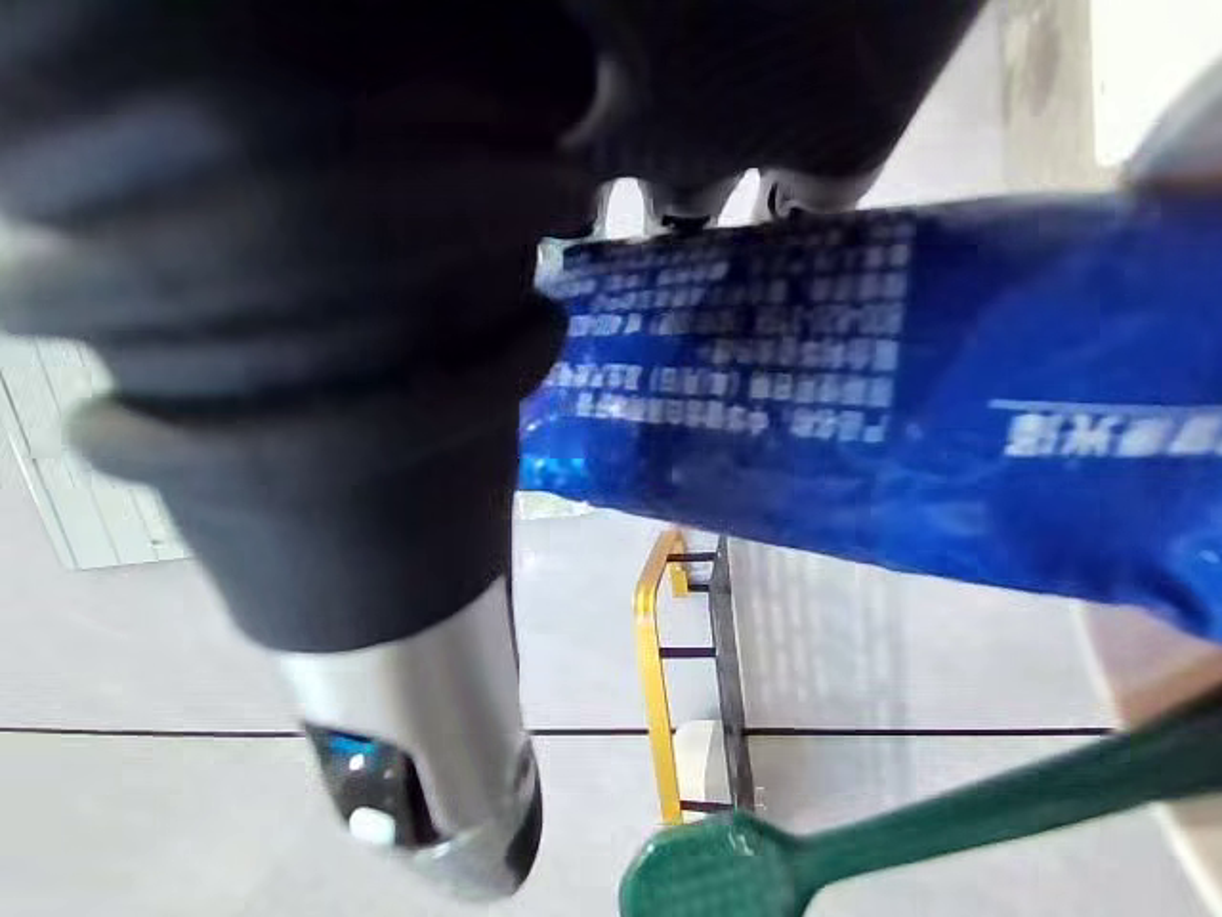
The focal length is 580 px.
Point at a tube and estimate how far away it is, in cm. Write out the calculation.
Location: (858, 383)
Endpoints: (869, 564), (881, 208)
Size in pixels = √((881 − 869)² + (564 − 208)²) = 356 px
True size ≈ 5.1 cm
Depth = focal length × true size / size in pixels = 580 × 5.1 / 356 = 8.3 cm
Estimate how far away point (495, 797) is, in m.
0.082
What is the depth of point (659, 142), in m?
0.067
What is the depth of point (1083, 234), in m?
0.068
